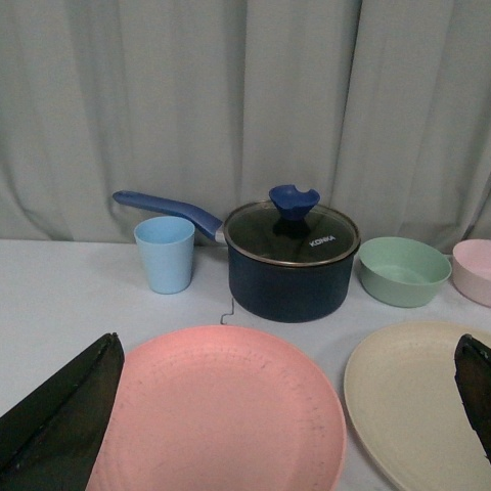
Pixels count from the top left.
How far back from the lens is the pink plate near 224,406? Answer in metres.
Maybe 0.391 metres.

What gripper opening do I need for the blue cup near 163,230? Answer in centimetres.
The blue cup near 163,230: about 6.6 centimetres.

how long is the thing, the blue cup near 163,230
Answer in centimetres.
About 10.2 centimetres.

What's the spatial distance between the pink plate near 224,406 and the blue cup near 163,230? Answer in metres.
Somewhere around 0.254 metres.

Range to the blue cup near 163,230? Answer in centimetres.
Close to 55.0 centimetres.

